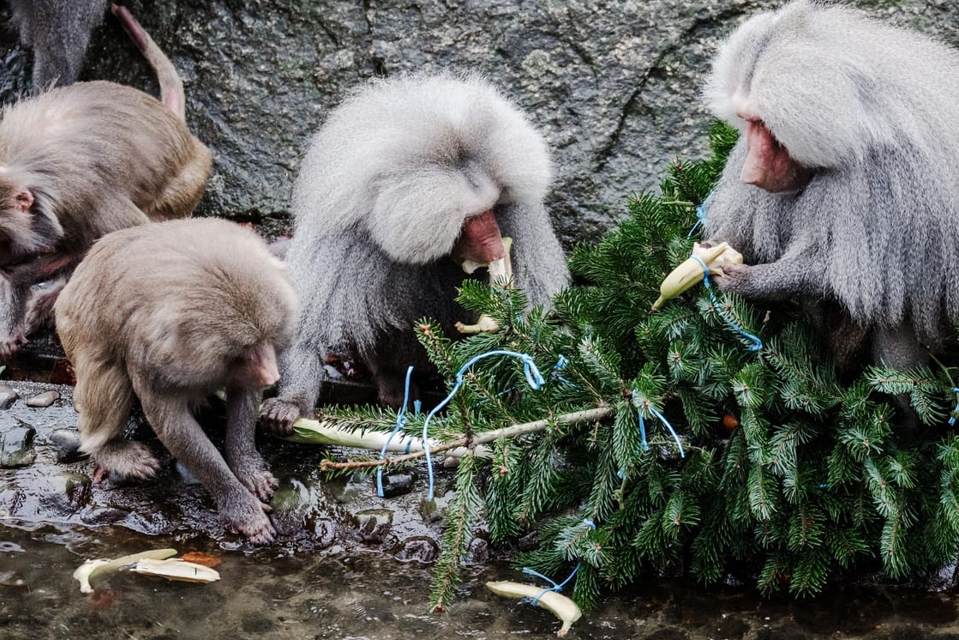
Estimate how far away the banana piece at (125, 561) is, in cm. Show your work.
Opposite edges: (80, 590), (173, 549)
True size: about 32.7 cm
Size in the image = sqrt((173 - 80)^2 + (590 - 549)^2) = 102 px
Focal length: about 1420 px
Distance from the camera = focal length * true size / size in the image = 1420 * 32.7 / 102 = 455.2 cm
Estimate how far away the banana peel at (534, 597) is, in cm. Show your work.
Opposite edges: (488, 582), (566, 634)
True size: about 29.6 cm
Size in the image = sqrt((566 - 488)^2 + (634 - 582)^2) = 94 px
Distance from the camera = focal length * true size / size in the image = 1420 * 29.6 / 94 = 447.1 cm
